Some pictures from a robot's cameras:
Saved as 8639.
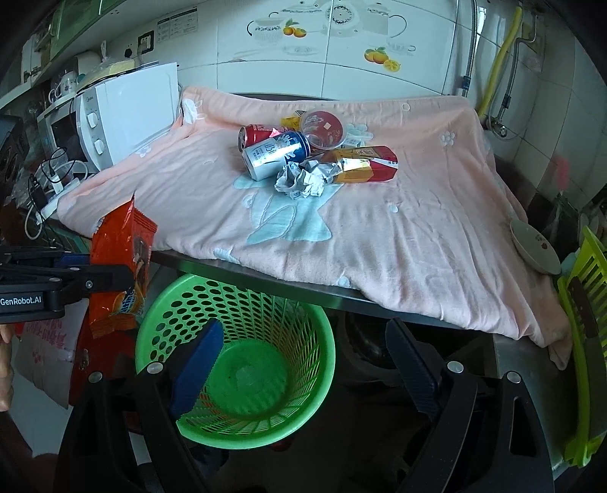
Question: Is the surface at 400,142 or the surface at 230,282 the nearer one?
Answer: the surface at 230,282

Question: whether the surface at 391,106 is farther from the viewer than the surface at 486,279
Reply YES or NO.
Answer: YES

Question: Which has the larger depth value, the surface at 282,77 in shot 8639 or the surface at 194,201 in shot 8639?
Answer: the surface at 282,77 in shot 8639

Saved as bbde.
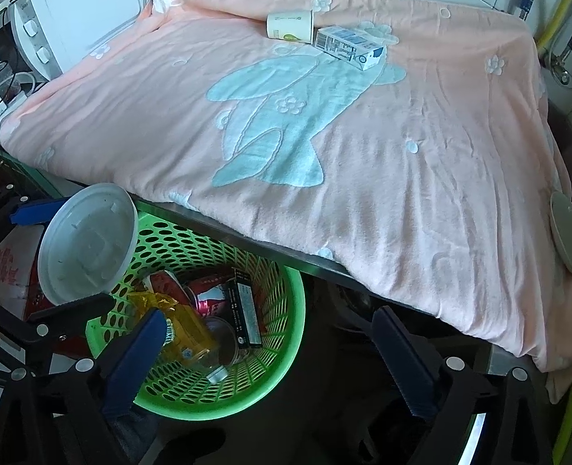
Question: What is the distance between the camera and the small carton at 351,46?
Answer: 36.3 cm

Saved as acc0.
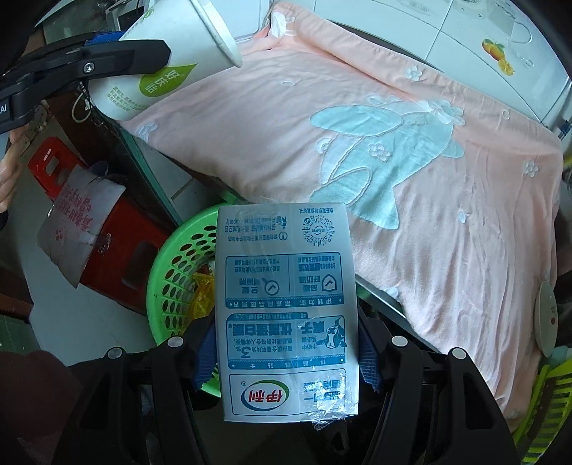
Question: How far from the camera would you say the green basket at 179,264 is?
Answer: 30.0 cm

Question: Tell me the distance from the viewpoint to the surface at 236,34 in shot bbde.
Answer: 41.6 cm

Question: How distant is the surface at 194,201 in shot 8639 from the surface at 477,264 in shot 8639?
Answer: 47.9 cm

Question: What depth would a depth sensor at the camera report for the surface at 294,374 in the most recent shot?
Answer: 8.2 cm

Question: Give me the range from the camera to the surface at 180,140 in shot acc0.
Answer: 24.7 cm

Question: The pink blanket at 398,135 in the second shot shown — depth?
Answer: 32.0 cm

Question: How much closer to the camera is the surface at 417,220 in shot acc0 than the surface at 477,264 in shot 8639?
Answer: 5.8 cm

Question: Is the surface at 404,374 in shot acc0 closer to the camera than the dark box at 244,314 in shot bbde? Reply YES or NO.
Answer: YES

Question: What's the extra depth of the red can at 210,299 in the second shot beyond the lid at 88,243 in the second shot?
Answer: 23.5 cm

